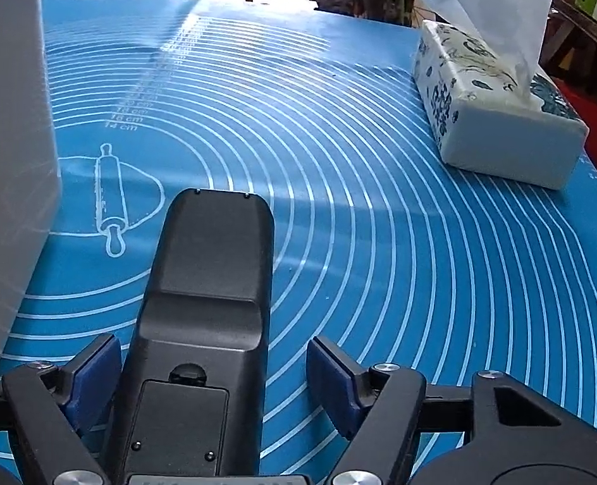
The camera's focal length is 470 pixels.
I need to know which is nearer the camera, the point at column 313, row 246 or the point at column 245, row 86.
Answer:
point at column 313, row 246
hey which is further back, the point at column 54, row 163 or the point at column 467, row 149
Answer:
point at column 467, row 149
How far is the point at column 274, row 334 from me, looking through this camera in metres?
Answer:
0.173
